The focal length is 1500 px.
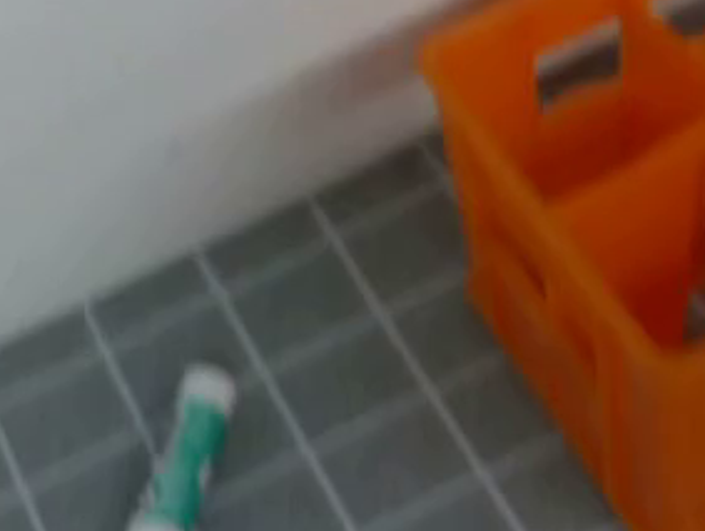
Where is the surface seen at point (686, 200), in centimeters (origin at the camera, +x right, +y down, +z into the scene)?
(10.8, -2.1, 49.8)

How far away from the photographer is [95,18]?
1.628 feet

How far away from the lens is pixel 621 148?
0.564 metres

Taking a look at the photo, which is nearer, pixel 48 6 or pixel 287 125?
pixel 48 6

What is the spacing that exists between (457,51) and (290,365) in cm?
14.5

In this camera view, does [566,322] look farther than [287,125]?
No

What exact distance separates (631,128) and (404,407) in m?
0.130

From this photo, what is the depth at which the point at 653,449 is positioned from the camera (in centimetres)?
45.0

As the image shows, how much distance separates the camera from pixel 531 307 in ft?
1.673

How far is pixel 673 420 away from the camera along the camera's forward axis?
0.430m

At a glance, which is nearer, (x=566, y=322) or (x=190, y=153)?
(x=566, y=322)

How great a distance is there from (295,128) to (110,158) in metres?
0.073

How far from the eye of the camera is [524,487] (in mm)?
530

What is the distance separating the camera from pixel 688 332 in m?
0.553

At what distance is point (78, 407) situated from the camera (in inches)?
23.03

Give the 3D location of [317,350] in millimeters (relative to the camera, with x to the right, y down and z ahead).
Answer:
(-13, 33, 581)

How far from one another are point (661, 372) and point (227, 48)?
0.662ft

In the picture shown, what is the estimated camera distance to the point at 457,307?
581 mm

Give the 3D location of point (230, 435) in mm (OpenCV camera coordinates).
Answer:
(-46, 64, 565)

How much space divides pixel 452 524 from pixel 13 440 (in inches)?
7.02

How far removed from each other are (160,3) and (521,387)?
0.622ft
